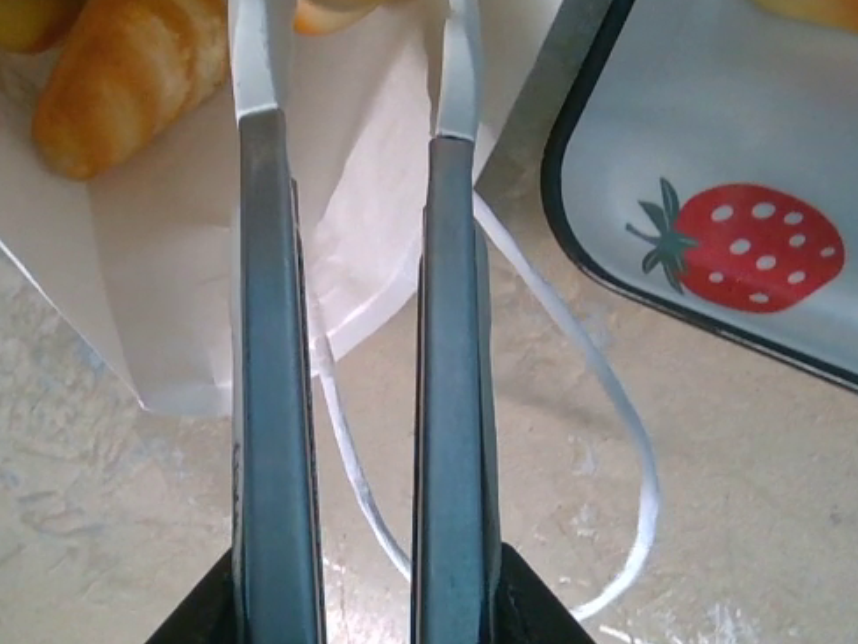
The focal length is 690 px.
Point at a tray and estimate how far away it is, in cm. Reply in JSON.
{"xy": [853, 104], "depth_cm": 21.9}
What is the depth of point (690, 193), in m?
0.23
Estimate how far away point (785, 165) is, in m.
0.22
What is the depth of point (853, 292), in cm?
21.5
